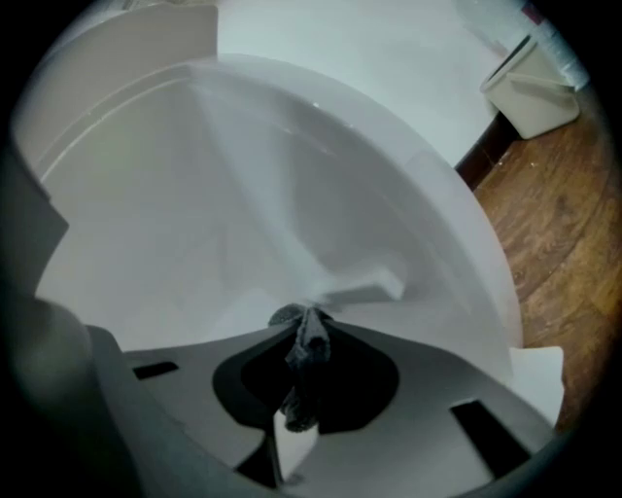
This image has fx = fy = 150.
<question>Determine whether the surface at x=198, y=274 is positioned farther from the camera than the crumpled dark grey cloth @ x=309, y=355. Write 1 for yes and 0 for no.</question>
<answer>1</answer>
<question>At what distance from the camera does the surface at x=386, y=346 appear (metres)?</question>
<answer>approx. 0.062 metres</answer>
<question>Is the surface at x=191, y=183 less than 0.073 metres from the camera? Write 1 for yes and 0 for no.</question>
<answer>0</answer>
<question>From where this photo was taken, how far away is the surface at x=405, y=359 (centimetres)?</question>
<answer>approx. 5.0 centimetres</answer>
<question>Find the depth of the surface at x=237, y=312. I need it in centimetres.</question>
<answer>approx. 14.8 centimetres</answer>
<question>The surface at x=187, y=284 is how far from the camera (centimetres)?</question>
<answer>approx. 13.7 centimetres</answer>
